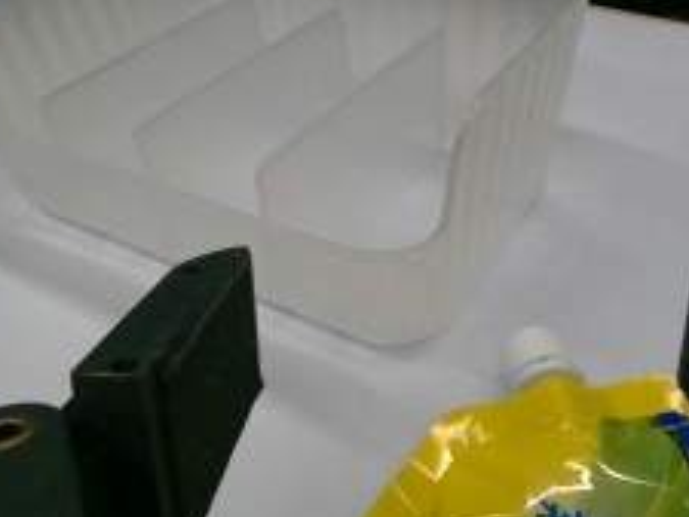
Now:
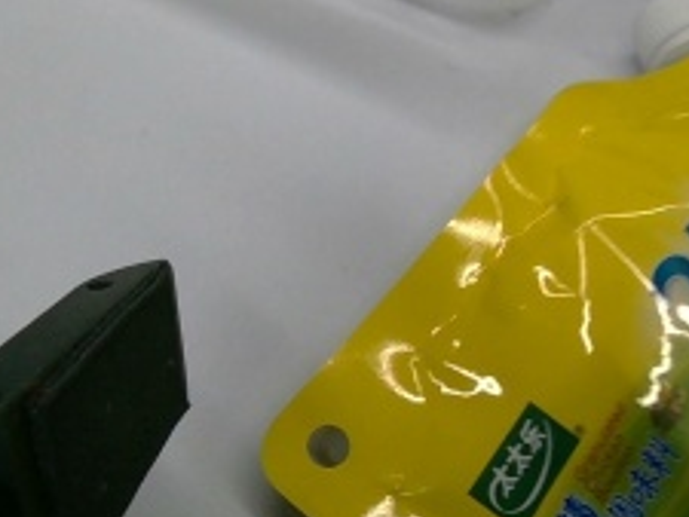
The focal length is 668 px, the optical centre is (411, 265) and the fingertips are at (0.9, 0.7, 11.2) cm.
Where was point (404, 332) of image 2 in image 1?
out of view
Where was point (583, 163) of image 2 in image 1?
[452, 478]
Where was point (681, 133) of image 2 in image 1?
[524, 451]
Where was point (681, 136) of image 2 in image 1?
[524, 453]
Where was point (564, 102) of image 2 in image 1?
[442, 426]
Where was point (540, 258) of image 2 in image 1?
out of view
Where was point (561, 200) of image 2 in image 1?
[434, 510]
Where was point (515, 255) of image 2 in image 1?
out of view
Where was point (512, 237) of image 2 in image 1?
out of view
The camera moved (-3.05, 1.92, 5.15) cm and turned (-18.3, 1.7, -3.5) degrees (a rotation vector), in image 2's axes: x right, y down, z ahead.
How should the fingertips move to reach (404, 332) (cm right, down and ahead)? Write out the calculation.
Match in image 1: out of view, so can't triangulate
Depth by eye ≈ 11.6 cm
Right of the camera = (x − centre x) × depth ÷ focal length = (404 − 411) × 11.6 ÷ 668 = -0.1 cm
Down from the camera = (y − centre y) × depth ÷ focal length = (332 − 265) × 11.6 ÷ 668 = 1.2 cm
Offset = (right, down, depth) − fingertips = (-0.1, 1.2, 11.6) − (0.9, 0.7, 11.2) = (-1.0, 0.5, 0.4) cm
Between the fingers? yes
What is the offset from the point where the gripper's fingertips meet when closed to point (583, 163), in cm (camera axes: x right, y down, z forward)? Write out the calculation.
Match in image 1: (452, 478)
Lens distortion: small
Without the rotation = (452, 478) rotated by (18.3, -1.7, 3.5) degrees = (424, 259)
Disparity in x = 424 − 583 = -159 px
Pixels from centre = 424 − 411 = 13 px
Depth = (focal length × move right − pixels from centre × move ahead) ÷ disparity = (668 × (-3.05) − 13 × 5.15) ÷ (-159) = (-2037.4 − 66.95) ÷ (-159) = -2104.35 ÷ (-159) = 13.2 cm
Right of the camera = (x − centre x) × depth ÷ focal length = (583 − 411) × 13.2 ÷ 668 = 3.4 cm
Down from the camera = (y − centre y) × depth ÷ focal length = (163 − 265) × 13.2 ÷ 668 = -2.0 cm
Offset = (right, down, depth) − fingertips = (3.4, -2.0, 13.2) − (0.9, 0.7, 11.2) = (2.5, -2.7, 2.0) cm
Between the fingers? no
